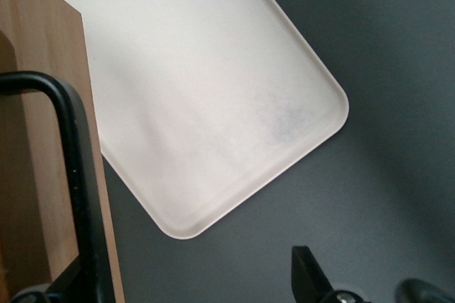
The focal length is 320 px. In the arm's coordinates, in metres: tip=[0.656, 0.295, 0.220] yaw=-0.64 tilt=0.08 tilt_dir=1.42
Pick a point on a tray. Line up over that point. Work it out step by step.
Tray: at (215, 96)
Where the gripper would land: (215, 176)
Error right in the picture ≈ 0.001 m
Error up in the picture ≈ 0.096 m
Picture right, in the arm's axes = (cos(yaw), sin(yaw)) = (cos(-0.64), sin(-0.64)) = (0.802, -0.597)
Picture up, in the arm's axes = (-sin(yaw), cos(yaw)) = (0.597, 0.802)
Move = error right × picture right + error up × picture up = 0.001 × (0.802, -0.597) + 0.096 × (0.597, 0.802) = (0.058, 0.076) m
Target = tip + move = (0.656, 0.295) + (0.058, 0.076) = (0.714, 0.371) m
Length of the move = √(0.058² + 0.076²) = 0.096 m
Lined up before the move (within 0.02 m)? 0.096 ≥ 0.02, so no
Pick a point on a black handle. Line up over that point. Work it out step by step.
Black handle: at (65, 100)
Where the gripper would land: (215, 176)
Error right in the picture ≈ -0.046 m
Error up in the picture ≈ 0.072 m
Picture right, in the arm's axes = (cos(yaw), sin(yaw)) = (cos(-0.64), sin(-0.64)) = (0.802, -0.597)
Picture up, in the arm's axes = (-sin(yaw), cos(yaw)) = (0.597, 0.802)
Move = error right × picture right + error up × picture up = -0.046 × (0.802, -0.597) + 0.072 × (0.597, 0.802) = (0.006, 0.085) m
Target = tip + move = (0.656, 0.295) + (0.006, 0.085) = (0.662, 0.380) m
Length of the move = √(0.006² + 0.085²) = 0.085 m
Lined up before the move (within 0.02 m)? 0.085 ≥ 0.02, so no
